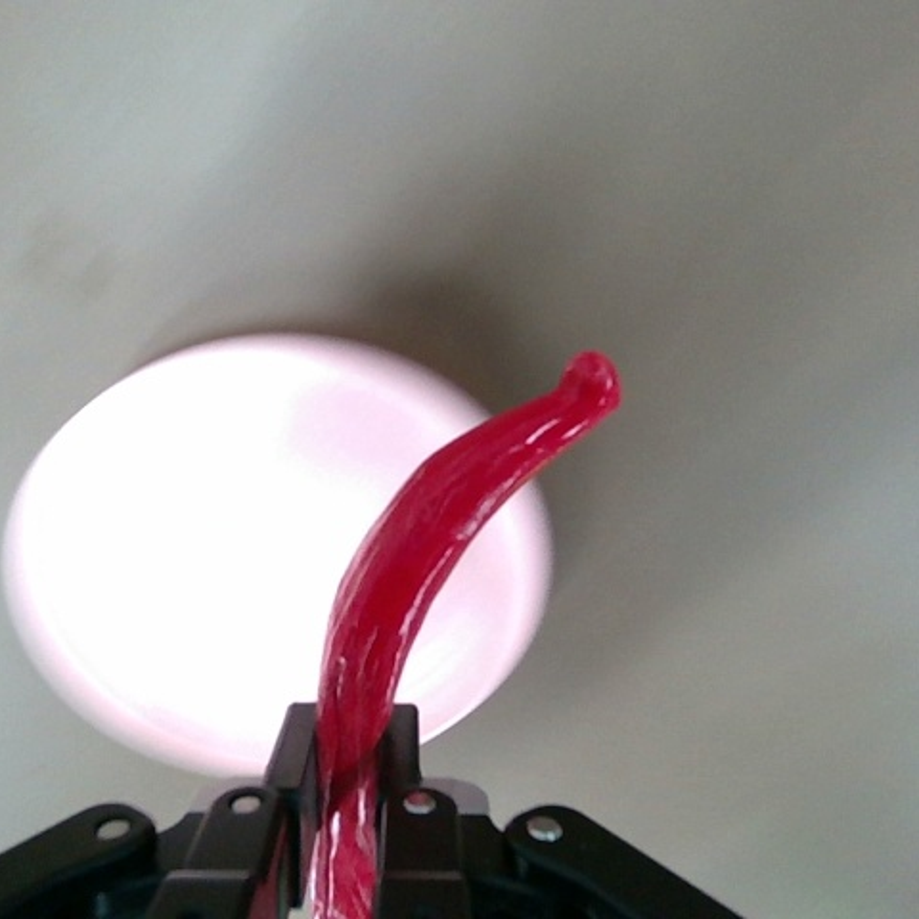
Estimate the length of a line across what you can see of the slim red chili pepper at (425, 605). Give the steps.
True span ≈ 9.4 cm
Edges: (301, 866), (521, 405)
Span in pixels = √((521 - 301)² + (866 - 405)²) = 511 px
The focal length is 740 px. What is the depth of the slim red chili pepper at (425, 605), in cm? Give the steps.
Depth = focal length × true span / span in pixels = 740 × 9.4 / 511 = 13.6 cm
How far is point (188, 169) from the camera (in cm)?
23.8
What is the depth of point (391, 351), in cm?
26.7
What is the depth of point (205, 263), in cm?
25.1
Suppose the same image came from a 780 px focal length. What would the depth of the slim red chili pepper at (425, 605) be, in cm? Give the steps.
Depth = focal length × true span / span in pixels = 780 × 9.4 / 511 = 14.3 cm
